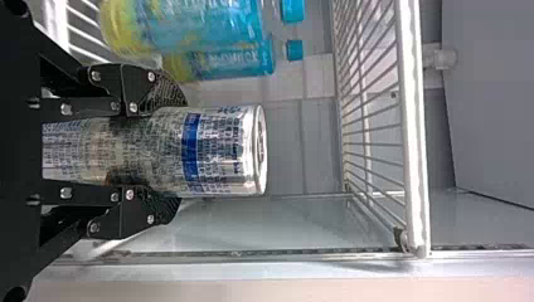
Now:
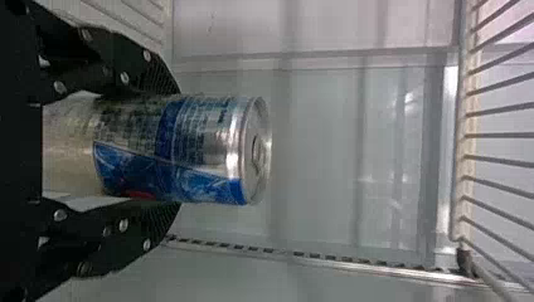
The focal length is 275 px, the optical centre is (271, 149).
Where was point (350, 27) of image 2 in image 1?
[291, 88]
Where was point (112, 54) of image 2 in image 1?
moved
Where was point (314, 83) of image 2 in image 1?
[277, 115]
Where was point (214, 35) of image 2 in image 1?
[226, 95]
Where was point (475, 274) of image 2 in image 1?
[350, 191]
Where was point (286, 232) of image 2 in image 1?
[270, 189]
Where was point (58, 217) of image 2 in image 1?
on the gripper
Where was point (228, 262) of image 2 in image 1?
[245, 202]
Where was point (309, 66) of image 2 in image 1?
[274, 107]
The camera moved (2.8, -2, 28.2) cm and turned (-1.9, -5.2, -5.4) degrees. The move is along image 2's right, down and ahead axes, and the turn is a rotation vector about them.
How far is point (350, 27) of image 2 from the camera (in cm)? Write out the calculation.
Match in image 1: (291, 88)
Lens distortion: small
Without the rotation = (291, 88) rotated by (1.9, 5.2, 5.4) degrees = (323, 81)
Disparity in y = 81 − 27 = 54 px
Pixels from centre = 81 − 149 = -68 px
Depth = (focal length × move down − pixels from centre × move ahead) / disparity = (275 × (-2) − (-68) × 28.2) / 54 = (-550 − (-1917.6)) / 54 = 1367.6 / 54 = 25.3 cm
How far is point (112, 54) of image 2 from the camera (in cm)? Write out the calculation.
Match in image 1: it moved, so can't triangulate
Depth by eye ≈ 12.5 cm
